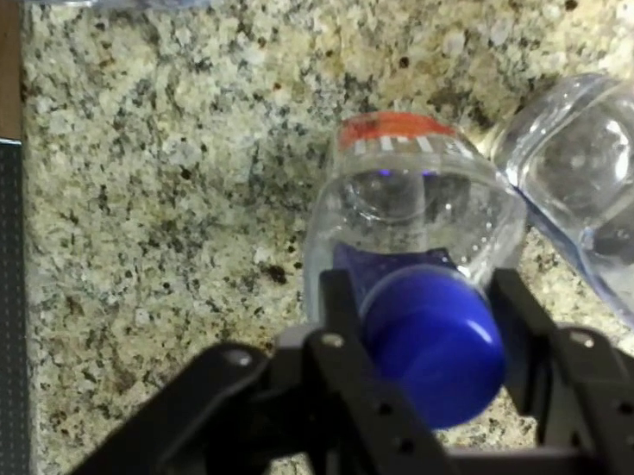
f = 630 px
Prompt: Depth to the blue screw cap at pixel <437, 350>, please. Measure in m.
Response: 0.129

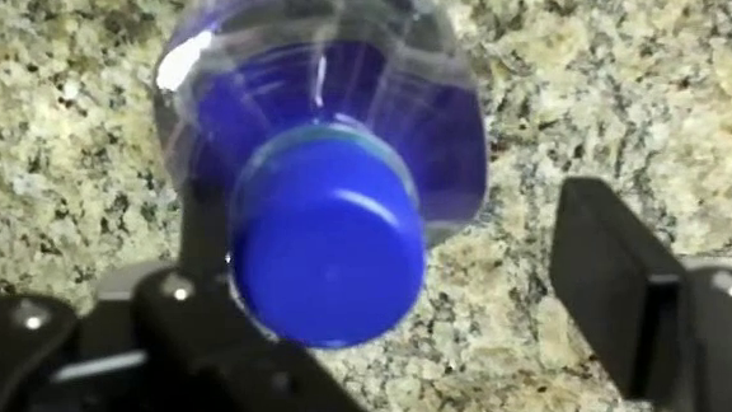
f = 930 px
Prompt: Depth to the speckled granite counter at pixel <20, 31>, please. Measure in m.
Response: 0.303

